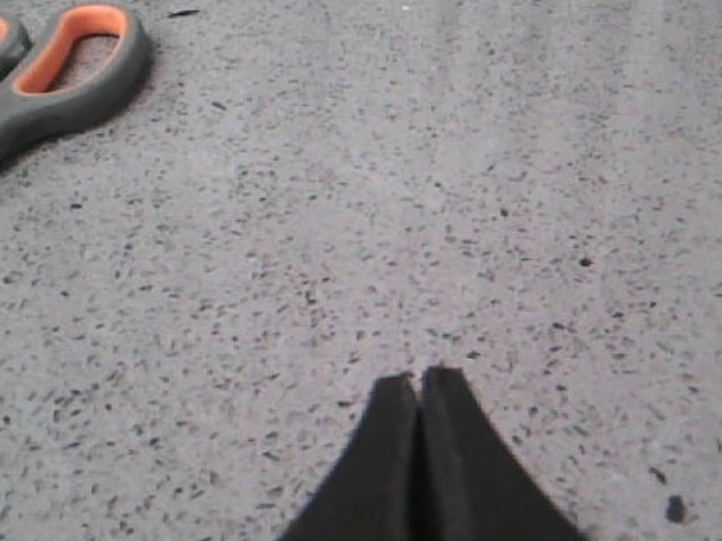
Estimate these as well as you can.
1. Quick one: pixel (244, 164) or pixel (645, 467), which is farther out from the camera?
Pixel (244, 164)
2. Depth comparison between pixel (690, 484) and pixel (604, 269): which is farther?
Pixel (604, 269)
3. What's the camera depth reading for pixel (585, 477)? Round it. Write numbers in words.
Six inches
4. depth of pixel (218, 344)
Round it. Write numbers in words.
Seven inches
